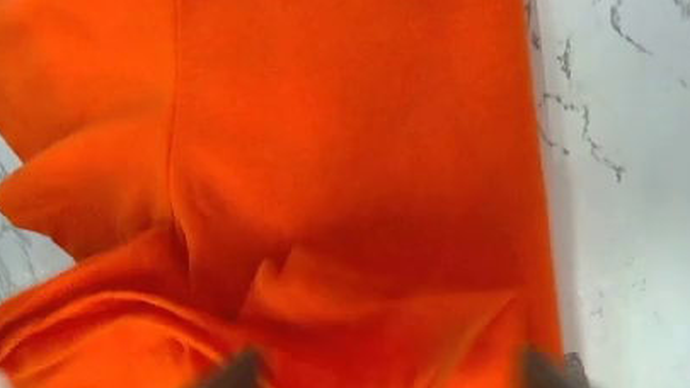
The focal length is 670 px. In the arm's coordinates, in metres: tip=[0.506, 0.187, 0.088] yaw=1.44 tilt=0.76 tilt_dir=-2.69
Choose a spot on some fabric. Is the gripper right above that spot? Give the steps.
Fabric: at (251, 70)
Where the gripper would land: (476, 301)
Gap right in the image ≈ -0.071 m
Gap up in the image ≈ 0.067 m
Image right, in the arm's axes = (cos(yaw), sin(yaw)) = (cos(1.44), sin(1.44)) = (0.130, 0.991)
Image up, in the arm's axes = (-sin(yaw), cos(yaw)) = (-0.991, 0.130)
Move = gap right × image right + gap up × image up = -0.071 × (0.130, 0.991) + 0.067 × (-0.991, 0.130) = (-0.076, -0.062) m
Target = tip + move = (0.506, 0.187) + (-0.076, -0.062) = (0.430, 0.125) m
Length of the move = √((-0.076)² + (-0.062)²) = 0.098 m
Lined up (within 0.02 m)? 0.098 ≥ 0.02, so no
